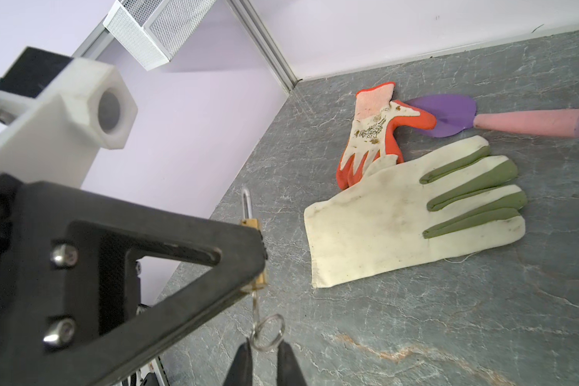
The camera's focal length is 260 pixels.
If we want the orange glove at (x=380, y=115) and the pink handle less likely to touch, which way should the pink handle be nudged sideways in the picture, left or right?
right
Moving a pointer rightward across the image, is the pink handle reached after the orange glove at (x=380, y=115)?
yes
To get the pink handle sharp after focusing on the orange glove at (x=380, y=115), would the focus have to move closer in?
yes
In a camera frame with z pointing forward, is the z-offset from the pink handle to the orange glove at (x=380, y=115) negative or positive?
positive
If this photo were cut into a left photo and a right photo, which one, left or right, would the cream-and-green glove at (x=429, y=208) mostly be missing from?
left
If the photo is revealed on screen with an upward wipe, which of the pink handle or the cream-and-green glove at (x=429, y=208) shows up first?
the cream-and-green glove
